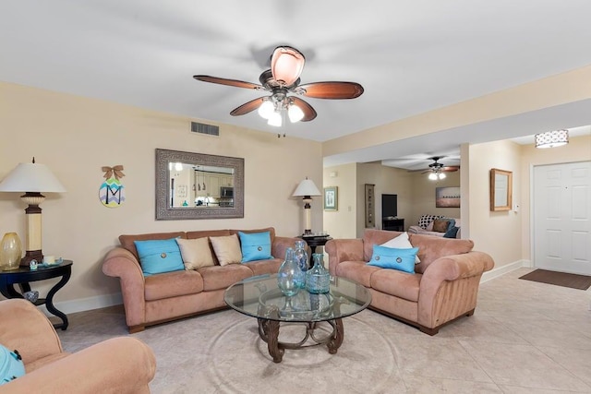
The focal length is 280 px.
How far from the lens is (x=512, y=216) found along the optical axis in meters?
5.20

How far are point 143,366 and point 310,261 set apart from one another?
12.6ft

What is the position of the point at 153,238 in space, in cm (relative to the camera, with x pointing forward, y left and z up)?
(333, 168, -49)

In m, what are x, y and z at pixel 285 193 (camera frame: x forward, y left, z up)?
(4.84, 0.17, 0.06)

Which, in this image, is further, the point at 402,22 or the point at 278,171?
the point at 278,171

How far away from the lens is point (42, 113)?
2.97 m

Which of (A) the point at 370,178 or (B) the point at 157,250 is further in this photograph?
(A) the point at 370,178

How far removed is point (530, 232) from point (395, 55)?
521cm

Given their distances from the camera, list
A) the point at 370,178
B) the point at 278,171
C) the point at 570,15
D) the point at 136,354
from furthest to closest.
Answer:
the point at 370,178 → the point at 278,171 → the point at 570,15 → the point at 136,354

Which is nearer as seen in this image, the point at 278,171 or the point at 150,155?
the point at 150,155

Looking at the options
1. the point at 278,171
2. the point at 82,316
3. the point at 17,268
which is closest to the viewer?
the point at 17,268

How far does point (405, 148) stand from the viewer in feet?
14.7

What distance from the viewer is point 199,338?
2.54 m

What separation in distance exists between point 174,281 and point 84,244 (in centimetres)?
128

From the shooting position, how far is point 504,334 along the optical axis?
262 centimetres

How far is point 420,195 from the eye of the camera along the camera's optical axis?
8.48 meters

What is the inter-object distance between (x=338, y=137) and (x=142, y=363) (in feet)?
14.6

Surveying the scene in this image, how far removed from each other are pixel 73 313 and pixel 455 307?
4053mm

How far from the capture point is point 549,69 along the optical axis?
2.47m

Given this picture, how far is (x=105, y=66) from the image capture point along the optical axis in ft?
8.07

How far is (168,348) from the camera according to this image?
236cm

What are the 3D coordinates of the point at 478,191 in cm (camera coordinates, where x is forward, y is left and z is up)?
(431, -281, 8)

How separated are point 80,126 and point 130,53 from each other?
1.48 meters
